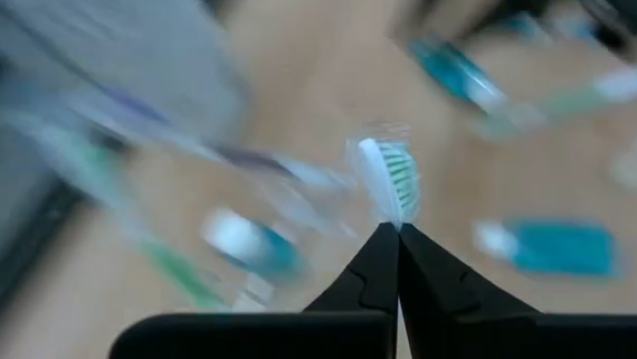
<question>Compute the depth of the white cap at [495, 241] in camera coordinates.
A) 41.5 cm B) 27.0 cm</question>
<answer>B)</answer>
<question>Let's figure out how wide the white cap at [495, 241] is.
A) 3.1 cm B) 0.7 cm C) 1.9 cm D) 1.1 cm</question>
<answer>A)</answer>
